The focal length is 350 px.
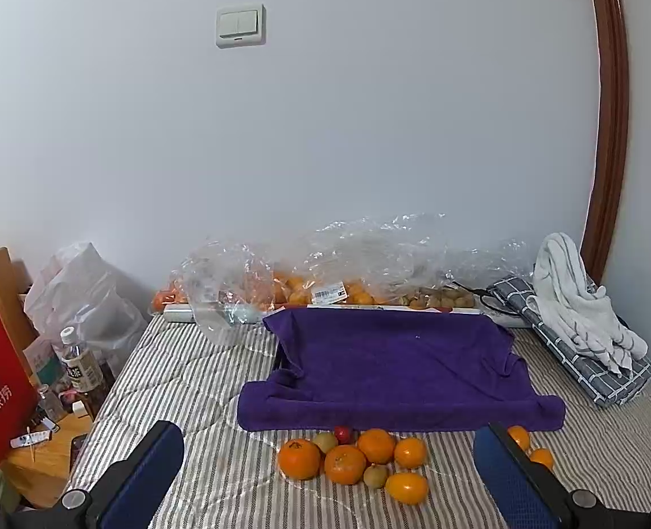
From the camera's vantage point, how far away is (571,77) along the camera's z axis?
549mm

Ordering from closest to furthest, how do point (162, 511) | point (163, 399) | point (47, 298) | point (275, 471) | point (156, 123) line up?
1. point (162, 511)
2. point (275, 471)
3. point (163, 399)
4. point (47, 298)
5. point (156, 123)

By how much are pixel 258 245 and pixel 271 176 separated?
13.1 cm

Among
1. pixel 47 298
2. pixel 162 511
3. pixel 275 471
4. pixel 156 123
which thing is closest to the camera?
pixel 162 511

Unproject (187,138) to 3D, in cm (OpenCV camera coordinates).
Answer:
(-25.4, -24.4, 59.1)

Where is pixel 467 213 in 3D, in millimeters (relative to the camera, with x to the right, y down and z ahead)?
(284, -111, 663)

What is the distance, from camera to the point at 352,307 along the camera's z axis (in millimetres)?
559

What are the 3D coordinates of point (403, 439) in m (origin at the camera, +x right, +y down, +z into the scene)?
(0.080, 0.176, 0.319)

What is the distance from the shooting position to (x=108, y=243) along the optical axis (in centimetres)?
65.3

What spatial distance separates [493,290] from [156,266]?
68.0cm

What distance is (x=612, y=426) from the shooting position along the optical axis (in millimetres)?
325

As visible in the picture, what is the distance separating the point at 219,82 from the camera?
21.98 inches

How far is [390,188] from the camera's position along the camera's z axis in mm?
643

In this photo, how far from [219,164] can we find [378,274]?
1.164 ft

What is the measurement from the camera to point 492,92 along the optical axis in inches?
22.59

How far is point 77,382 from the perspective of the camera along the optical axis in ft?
1.538

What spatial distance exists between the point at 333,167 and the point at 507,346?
42.2cm

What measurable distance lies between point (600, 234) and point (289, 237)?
2.357ft

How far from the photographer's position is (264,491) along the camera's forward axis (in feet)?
0.928

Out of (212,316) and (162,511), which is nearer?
(162,511)

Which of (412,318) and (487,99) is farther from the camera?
(487,99)

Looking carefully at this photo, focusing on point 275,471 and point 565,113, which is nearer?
point 275,471

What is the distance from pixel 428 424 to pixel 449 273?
0.302 meters
